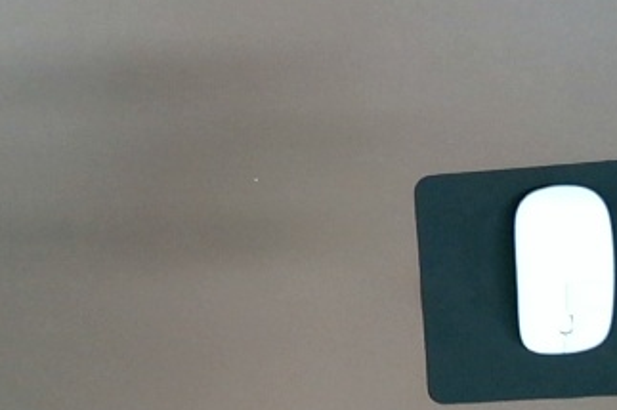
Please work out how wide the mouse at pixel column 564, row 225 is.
5.9 cm
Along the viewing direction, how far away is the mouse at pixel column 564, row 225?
44.8 cm
